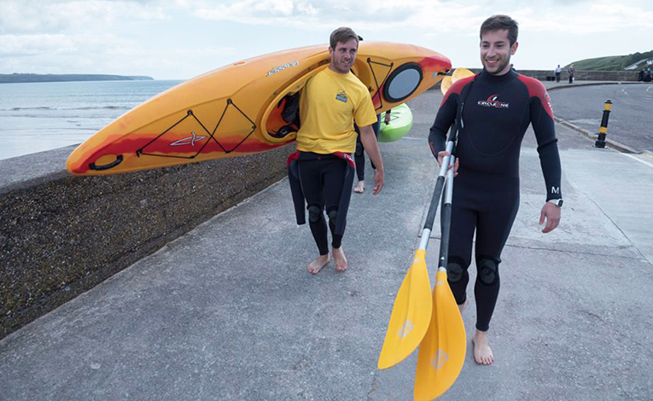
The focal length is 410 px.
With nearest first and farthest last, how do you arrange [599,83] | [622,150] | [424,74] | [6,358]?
[6,358], [424,74], [622,150], [599,83]

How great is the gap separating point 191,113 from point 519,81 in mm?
2290

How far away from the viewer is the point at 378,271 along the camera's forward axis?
3.43 m

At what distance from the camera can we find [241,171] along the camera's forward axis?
195 inches

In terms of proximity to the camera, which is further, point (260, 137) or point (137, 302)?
point (260, 137)

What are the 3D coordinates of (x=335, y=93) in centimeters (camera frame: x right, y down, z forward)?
(7, -79, 301)

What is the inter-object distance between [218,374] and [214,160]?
8.52ft

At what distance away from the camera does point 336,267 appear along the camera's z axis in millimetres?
3488

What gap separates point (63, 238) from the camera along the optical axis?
2.83 meters

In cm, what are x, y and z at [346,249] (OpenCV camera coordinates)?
(19, 47, 387)

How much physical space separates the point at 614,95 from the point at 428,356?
28213 mm

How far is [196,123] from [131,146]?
20.3 inches

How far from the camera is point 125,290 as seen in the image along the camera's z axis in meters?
3.09

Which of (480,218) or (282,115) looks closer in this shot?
(480,218)

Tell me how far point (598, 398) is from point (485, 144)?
147 centimetres

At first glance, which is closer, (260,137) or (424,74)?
(260,137)

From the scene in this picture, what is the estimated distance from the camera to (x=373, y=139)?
317 centimetres

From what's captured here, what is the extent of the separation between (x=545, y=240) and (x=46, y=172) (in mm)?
4306

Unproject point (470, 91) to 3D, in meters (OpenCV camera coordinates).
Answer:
(0.85, -0.64, 2.40)

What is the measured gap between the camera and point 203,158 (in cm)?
343

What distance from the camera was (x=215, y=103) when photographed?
3209 millimetres

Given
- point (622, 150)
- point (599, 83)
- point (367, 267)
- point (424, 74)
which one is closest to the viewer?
point (367, 267)

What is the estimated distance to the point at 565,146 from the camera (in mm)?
8562
